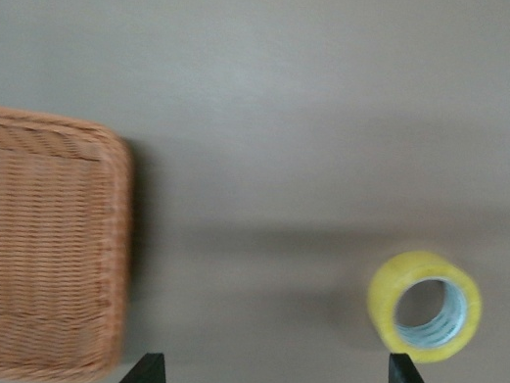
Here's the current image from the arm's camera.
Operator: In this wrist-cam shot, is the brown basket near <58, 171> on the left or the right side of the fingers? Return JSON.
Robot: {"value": "left"}
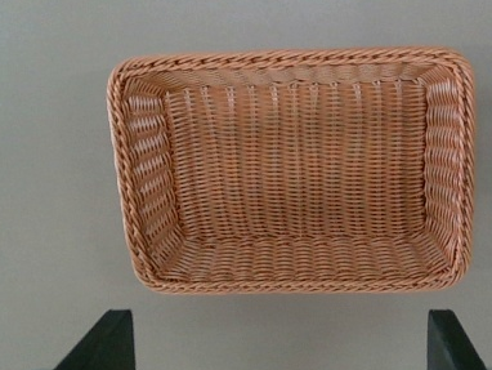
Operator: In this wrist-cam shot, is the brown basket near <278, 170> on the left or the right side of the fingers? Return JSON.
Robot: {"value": "left"}
